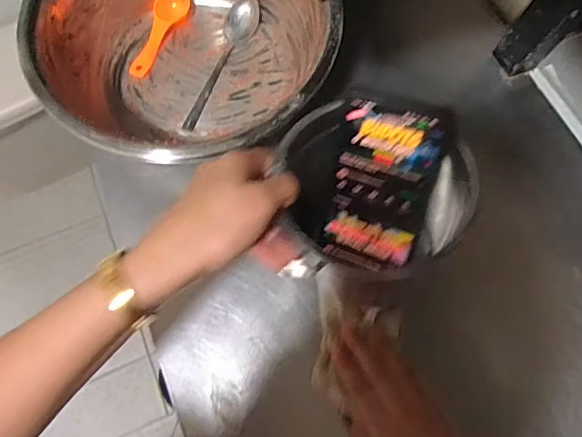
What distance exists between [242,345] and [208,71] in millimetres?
292

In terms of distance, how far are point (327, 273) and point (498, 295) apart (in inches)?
6.60

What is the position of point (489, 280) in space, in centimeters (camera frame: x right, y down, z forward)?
(19.1, 5.5, 49.1)

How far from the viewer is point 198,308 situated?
46.5 cm

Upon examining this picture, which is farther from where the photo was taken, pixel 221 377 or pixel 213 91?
pixel 213 91

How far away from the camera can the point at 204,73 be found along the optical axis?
51.6cm

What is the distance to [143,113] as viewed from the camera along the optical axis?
0.505 meters

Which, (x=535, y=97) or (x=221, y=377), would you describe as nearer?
(x=221, y=377)

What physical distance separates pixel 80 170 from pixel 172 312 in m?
1.099

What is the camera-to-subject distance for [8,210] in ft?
4.419

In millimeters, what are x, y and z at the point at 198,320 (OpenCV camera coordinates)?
(-89, 92, 463)

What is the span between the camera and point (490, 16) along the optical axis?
55.0 cm

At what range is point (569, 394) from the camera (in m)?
0.467

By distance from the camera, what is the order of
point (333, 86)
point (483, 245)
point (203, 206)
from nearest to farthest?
point (203, 206) → point (483, 245) → point (333, 86)

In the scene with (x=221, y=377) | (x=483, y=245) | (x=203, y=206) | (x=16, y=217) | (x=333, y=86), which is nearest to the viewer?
(x=203, y=206)

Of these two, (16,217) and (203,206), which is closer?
(203,206)

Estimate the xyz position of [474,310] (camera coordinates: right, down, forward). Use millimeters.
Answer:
(172, 82, 483)

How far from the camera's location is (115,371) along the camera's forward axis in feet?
3.958

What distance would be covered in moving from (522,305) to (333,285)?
0.183 metres

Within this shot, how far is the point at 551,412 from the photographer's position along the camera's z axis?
46.2cm

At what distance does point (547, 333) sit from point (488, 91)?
251mm

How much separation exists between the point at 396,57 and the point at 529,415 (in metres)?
0.385

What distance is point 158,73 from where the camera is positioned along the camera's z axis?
20.17 inches
